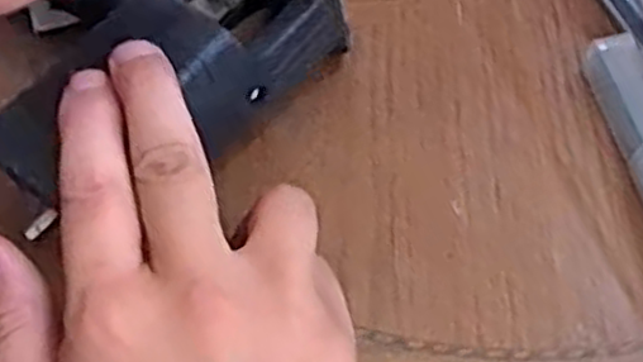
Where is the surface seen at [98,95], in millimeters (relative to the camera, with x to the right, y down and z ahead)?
(-70, -27, 281)

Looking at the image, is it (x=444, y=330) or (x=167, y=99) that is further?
(x=444, y=330)

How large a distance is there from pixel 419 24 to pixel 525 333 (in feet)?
0.492

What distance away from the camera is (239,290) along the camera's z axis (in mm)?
249

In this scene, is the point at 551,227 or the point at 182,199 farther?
the point at 551,227

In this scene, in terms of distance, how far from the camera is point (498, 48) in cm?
36.9

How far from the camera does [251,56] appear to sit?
1.038 feet

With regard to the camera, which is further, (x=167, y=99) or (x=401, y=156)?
(x=401, y=156)

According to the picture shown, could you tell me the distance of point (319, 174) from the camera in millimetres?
346

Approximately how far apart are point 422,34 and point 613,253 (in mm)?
130

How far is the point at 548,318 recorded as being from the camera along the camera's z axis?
0.304 m

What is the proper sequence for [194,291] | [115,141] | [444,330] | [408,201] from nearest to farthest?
[194,291] < [115,141] < [444,330] < [408,201]

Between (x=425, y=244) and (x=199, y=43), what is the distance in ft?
0.368

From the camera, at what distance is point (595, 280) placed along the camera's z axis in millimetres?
309

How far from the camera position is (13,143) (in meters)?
0.290

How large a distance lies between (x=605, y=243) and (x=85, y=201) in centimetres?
18.8

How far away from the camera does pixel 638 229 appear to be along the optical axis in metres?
0.320

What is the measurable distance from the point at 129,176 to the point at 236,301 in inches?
2.15

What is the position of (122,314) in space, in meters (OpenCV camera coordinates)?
(-0.054, 0.037, 0.242)

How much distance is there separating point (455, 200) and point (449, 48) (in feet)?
0.250

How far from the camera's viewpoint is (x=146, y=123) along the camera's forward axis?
0.892ft

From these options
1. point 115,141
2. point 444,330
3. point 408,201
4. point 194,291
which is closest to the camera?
point 194,291

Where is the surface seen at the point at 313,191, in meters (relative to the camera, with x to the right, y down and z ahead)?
(-0.003, 0.004, 0.342)
